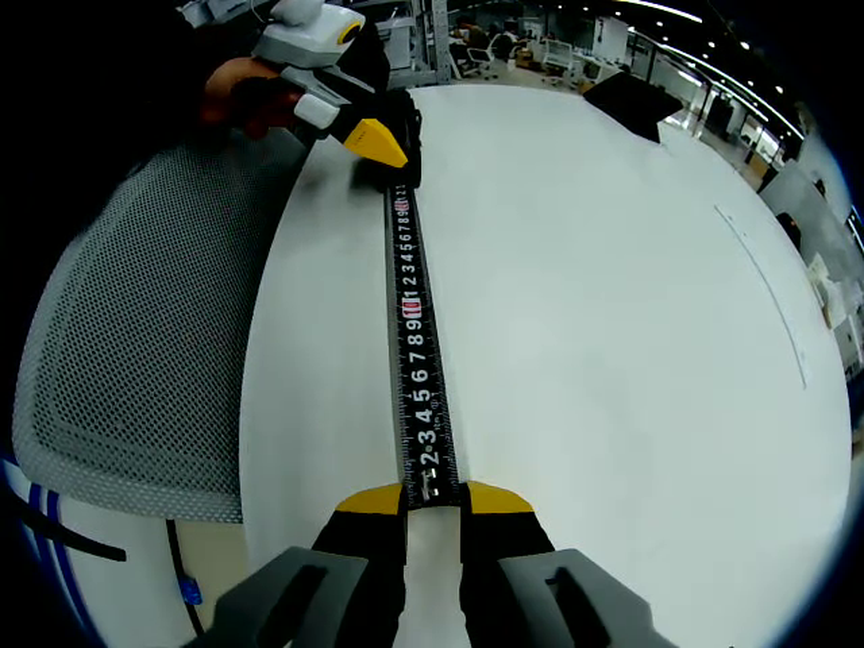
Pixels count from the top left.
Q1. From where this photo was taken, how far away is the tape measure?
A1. 107 millimetres

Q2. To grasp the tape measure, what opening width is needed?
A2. 22 millimetres

